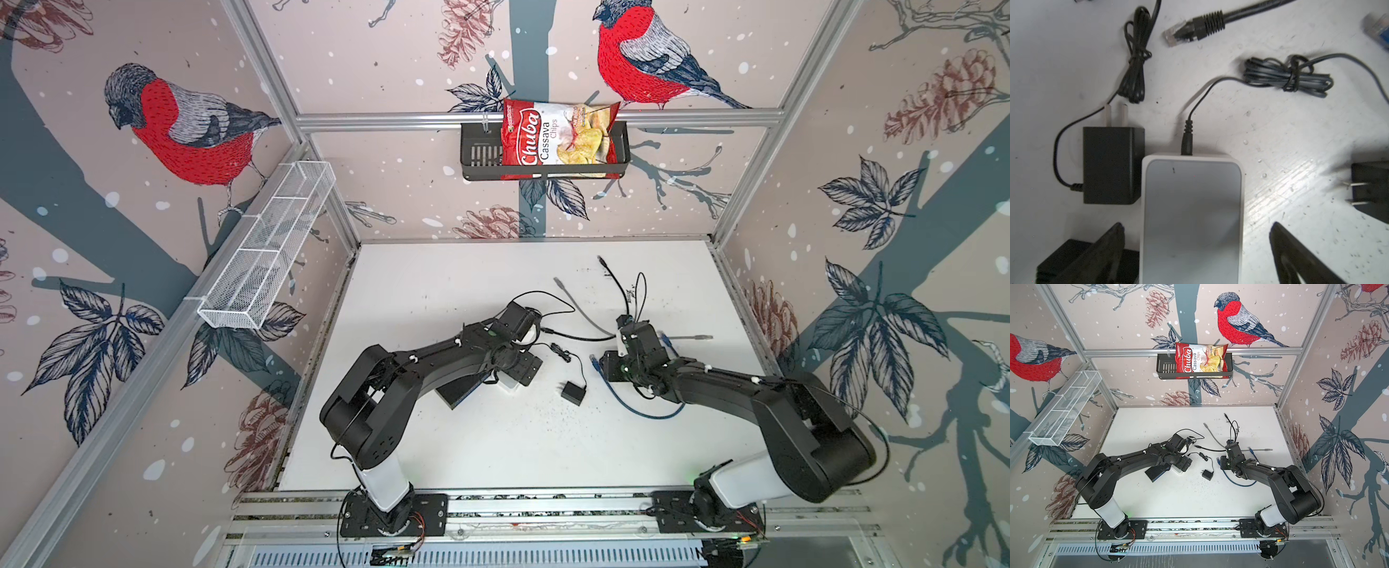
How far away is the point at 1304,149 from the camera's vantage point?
0.425 ft

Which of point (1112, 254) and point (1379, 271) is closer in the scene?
point (1112, 254)

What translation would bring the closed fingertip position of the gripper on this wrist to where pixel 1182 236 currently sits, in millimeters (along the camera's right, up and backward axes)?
(-8, -11, -15)

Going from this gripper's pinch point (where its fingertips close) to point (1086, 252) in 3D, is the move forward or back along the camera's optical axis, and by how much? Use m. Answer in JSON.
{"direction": "back", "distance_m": 0.024}

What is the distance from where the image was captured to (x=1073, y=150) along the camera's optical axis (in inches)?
5.10

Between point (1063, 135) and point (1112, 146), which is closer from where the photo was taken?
point (1112, 146)

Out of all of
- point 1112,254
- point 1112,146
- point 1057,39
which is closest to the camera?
point 1112,254

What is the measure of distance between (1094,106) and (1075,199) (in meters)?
0.074

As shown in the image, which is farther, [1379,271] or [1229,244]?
[1379,271]

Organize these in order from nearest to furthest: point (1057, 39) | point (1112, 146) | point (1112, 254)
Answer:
1. point (1112, 254)
2. point (1112, 146)
3. point (1057, 39)

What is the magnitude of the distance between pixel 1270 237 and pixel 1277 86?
0.321 ft

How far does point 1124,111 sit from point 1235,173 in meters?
0.091

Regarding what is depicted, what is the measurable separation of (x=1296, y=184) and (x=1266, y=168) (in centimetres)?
2.6

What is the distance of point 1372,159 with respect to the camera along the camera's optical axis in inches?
5.13

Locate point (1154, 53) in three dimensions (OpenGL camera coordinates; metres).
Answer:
(-0.036, 0.066, -0.126)

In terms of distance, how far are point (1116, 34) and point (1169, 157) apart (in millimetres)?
104

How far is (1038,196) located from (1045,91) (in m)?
0.082

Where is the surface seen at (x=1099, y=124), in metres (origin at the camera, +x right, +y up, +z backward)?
(-0.082, 0.014, -0.128)

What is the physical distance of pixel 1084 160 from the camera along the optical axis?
105 millimetres

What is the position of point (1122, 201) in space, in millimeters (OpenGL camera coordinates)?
(-51, -37, -106)

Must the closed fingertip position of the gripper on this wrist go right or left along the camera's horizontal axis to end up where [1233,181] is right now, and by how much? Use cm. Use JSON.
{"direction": "right", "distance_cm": 2.6}

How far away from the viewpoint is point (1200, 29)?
0.379 ft

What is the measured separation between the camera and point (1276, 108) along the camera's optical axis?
0.128 m

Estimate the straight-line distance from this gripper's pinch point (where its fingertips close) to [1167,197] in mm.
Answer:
27

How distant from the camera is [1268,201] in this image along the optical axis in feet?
0.430

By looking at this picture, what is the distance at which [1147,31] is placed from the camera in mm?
115

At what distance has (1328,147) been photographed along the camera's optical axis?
130mm
